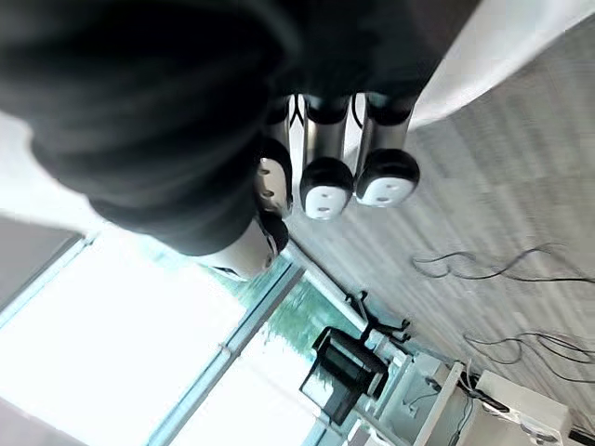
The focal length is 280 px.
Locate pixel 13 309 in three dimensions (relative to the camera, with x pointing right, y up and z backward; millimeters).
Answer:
(-1649, -453, -1650)

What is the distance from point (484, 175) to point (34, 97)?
99.1 centimetres

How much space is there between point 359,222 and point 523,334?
91.1cm

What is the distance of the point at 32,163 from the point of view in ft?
0.696

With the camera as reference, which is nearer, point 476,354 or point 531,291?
point 531,291

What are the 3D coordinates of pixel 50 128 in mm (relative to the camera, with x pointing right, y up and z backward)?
(-41, 18, -47)

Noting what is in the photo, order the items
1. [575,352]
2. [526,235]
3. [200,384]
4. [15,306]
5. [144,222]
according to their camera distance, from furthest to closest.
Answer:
[200,384]
[15,306]
[575,352]
[526,235]
[144,222]

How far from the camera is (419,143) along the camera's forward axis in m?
0.862

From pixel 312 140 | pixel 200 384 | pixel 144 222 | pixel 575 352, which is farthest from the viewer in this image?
pixel 200 384

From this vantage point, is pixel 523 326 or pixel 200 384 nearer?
pixel 523 326

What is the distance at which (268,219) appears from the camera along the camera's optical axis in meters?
0.114

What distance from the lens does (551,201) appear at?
75.6 centimetres

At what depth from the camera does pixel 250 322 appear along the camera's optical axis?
2.341m

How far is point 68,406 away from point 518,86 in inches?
102.65

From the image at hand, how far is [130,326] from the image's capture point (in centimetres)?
193.9

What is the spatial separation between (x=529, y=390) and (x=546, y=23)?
220.3cm

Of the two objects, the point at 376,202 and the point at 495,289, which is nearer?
the point at 376,202

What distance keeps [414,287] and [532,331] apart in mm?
522

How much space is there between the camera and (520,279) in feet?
3.419

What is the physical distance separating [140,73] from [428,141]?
941 millimetres

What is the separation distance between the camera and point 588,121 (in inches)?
22.50

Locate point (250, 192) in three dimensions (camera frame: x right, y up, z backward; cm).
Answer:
(-1.1, 1.1, -7.7)

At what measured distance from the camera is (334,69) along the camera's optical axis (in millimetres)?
68
